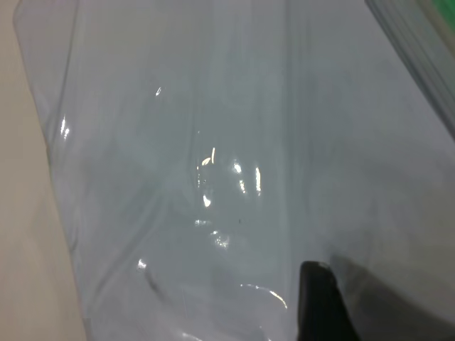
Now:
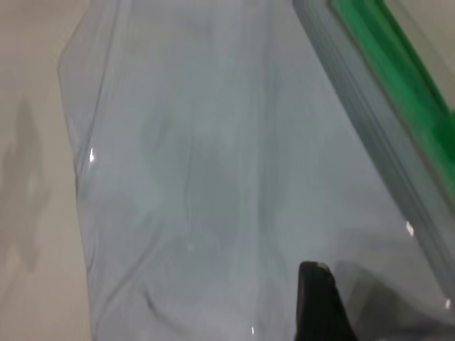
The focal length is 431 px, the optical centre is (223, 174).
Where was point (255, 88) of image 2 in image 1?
[272, 35]
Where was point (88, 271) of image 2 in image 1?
[72, 253]
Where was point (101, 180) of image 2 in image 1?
[79, 150]
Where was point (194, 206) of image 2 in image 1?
[200, 175]
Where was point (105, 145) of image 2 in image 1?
[81, 111]
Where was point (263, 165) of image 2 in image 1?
[286, 125]
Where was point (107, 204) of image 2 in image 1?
[90, 178]
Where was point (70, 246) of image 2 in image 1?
[47, 226]
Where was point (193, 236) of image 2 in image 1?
[201, 208]
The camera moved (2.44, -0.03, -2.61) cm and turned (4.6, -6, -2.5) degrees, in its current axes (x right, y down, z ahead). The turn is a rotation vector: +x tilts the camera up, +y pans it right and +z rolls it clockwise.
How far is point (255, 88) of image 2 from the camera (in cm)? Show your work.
In image 1: (272, 35)
Lens distortion: small
Corrected for the turn = (272, 35) rotated by (-4.6, 6, 2.5) degrees = (322, 73)
Disparity in x = 322 − 255 = 67 px
Pixels from centre = 322 − 223 = 99 px
Depth = (focal length × move right − pixels from centre × move ahead) / disparity = (431 × 2.44 − 99 × (-2.61)) / 67 = (1051.64 − (-258.39)) / 67 = 1310.03 / 67 = 19.6 cm
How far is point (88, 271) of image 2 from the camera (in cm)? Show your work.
In image 1: (72, 253)
Lens distortion: small
Corrected for the turn = (72, 253) rotated by (-4.6, 6, 2.5) degrees = (115, 281)
Disparity in x = 115 − 88 = 27 px
Pixels from centre = 115 − 223 = -108 px
Depth = (focal length × move right − pixels from centre × move ahead) / disparity = (431 × 2.44 − (-108) × (-2.61)) / 27 = (1051.64 − 281.88) / 27 = 769.76 / 27 = 28.5 cm
